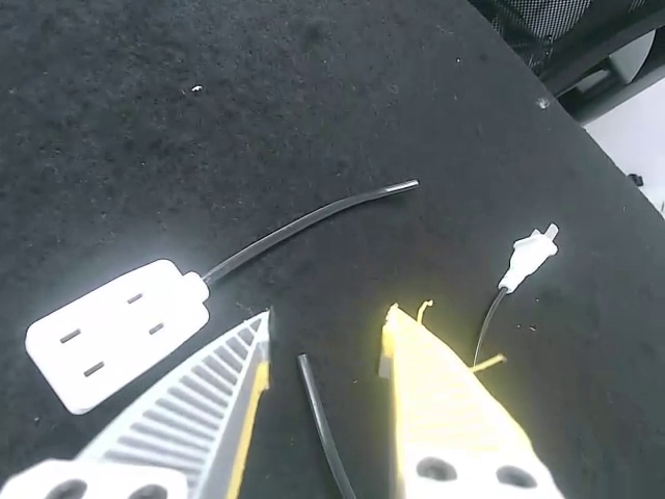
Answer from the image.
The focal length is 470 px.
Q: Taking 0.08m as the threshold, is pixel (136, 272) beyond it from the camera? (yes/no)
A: yes
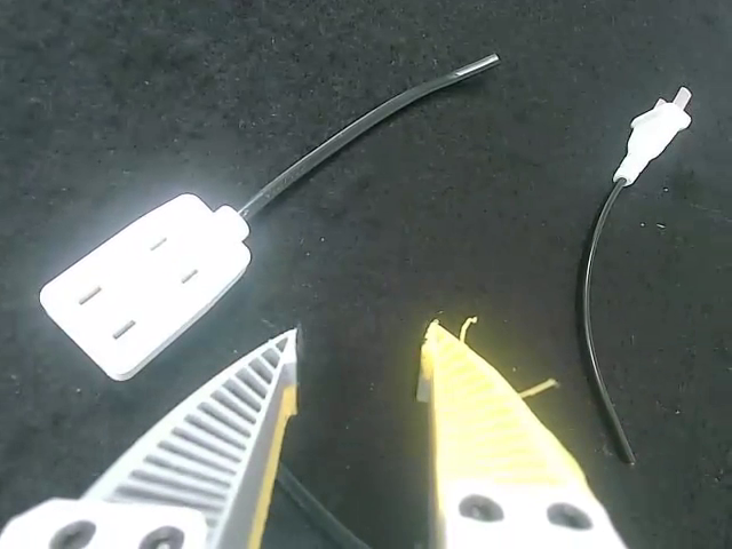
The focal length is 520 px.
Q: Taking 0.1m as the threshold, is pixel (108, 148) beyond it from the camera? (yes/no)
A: yes
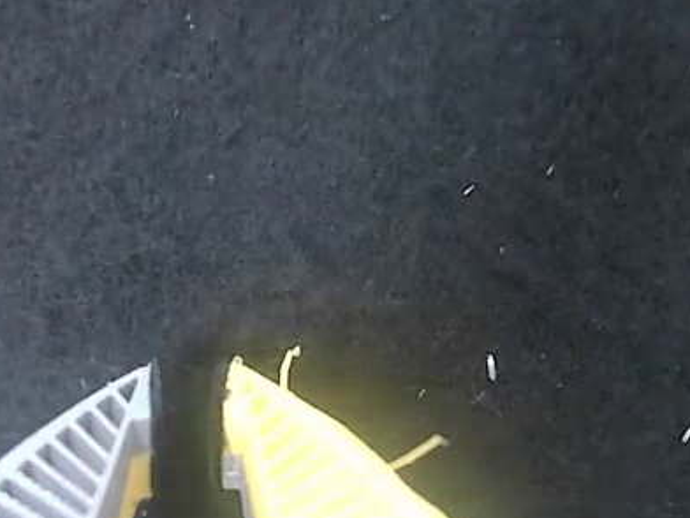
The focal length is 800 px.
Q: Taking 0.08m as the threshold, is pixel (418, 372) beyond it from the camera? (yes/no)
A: yes
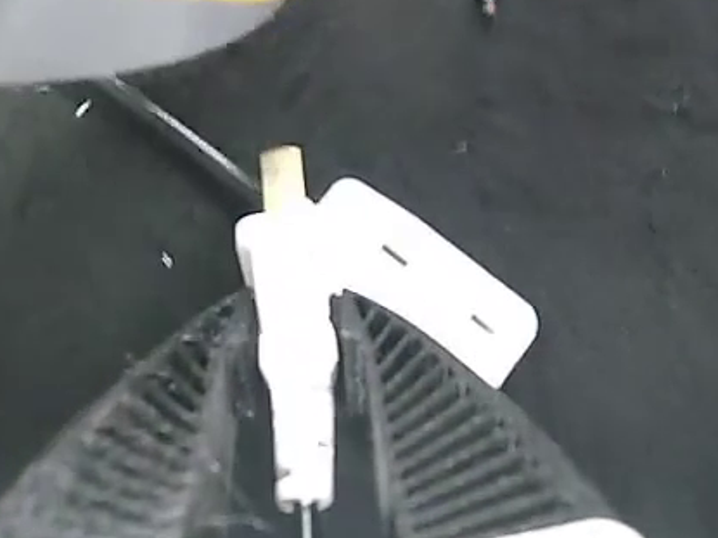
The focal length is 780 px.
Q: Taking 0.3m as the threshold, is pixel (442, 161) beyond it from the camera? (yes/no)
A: no
